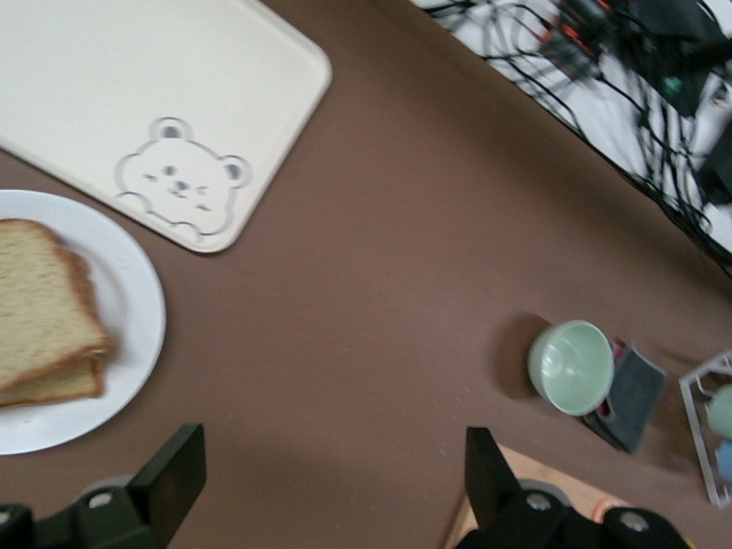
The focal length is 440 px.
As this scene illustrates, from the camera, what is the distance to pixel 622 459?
0.668 meters

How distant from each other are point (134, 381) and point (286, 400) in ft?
0.510

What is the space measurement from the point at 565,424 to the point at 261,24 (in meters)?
0.650

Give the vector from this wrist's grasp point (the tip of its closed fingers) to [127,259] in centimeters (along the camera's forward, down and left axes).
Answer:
(25.2, -7.6, 21.7)

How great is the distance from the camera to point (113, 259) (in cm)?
41.5

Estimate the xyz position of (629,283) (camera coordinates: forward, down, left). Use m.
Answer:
(0.677, 0.010, -0.402)

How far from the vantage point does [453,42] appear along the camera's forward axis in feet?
1.883

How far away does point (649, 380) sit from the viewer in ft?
2.193

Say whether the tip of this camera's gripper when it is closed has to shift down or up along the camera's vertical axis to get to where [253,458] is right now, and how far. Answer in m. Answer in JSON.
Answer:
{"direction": "down", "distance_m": 0.137}

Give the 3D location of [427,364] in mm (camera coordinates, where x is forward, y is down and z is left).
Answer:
(553, 110, -73)

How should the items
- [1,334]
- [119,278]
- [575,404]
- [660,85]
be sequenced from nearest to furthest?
1. [1,334]
2. [119,278]
3. [575,404]
4. [660,85]

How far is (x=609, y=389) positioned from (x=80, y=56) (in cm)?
75.2

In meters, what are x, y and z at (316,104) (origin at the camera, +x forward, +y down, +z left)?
(0.508, -0.198, 0.061)

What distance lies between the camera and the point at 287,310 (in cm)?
49.4

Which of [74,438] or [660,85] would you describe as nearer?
[74,438]

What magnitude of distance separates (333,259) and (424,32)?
0.315m

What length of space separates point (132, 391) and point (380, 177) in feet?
1.148

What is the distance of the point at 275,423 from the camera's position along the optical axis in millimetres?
486

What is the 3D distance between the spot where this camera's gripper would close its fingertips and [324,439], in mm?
367

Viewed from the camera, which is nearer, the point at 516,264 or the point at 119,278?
the point at 119,278

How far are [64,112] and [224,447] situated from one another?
1.211ft

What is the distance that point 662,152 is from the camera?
2.317 feet

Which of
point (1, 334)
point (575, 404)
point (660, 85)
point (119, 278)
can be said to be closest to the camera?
point (1, 334)

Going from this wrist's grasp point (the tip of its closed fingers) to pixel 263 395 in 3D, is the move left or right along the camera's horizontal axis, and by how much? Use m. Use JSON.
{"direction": "left", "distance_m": 0.104}

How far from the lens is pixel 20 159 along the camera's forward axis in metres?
0.409

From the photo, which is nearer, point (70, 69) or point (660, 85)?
point (70, 69)

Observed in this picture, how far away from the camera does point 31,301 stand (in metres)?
0.363
